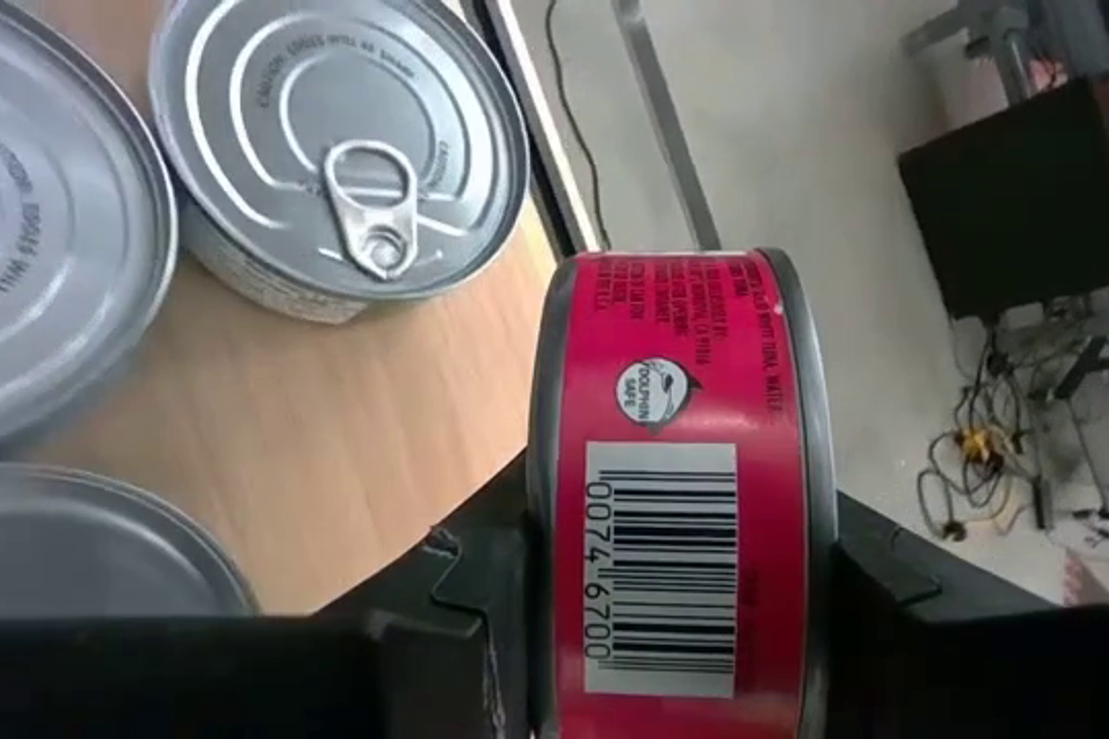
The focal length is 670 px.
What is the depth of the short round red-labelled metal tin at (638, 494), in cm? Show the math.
True size ≈ 3.4 cm
Edges: (530, 494), (834, 494)
Size in pixels = 834 - 530 = 304 px
Distance = focal length · true size / size in pixels = 670 · 3.4 / 304 = 7.5 cm
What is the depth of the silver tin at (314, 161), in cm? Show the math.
True size ≈ 8.2 cm
Edges: (171, 161), (526, 161)
Size in pixels = 526 - 171 = 355 px
Distance = focal length · true size / size in pixels = 670 · 8.2 / 355 = 15.5 cm
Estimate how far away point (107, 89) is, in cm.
12.3
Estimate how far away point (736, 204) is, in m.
1.65
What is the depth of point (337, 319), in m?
0.16
